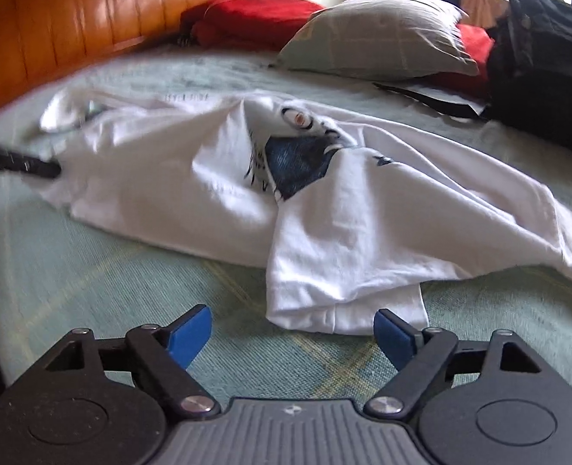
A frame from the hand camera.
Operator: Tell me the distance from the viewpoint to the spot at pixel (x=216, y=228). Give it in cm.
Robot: 20.3 centimeters
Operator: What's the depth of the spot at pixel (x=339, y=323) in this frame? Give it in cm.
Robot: 15.1 centimeters
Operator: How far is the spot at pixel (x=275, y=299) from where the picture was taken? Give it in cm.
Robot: 15.1 centimeters
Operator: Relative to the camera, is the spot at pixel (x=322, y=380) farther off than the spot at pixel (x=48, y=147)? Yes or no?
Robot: No
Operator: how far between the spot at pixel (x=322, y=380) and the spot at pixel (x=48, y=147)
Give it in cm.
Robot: 48.2 centimeters
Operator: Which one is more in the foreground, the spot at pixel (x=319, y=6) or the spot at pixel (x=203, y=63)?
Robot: The spot at pixel (x=203, y=63)
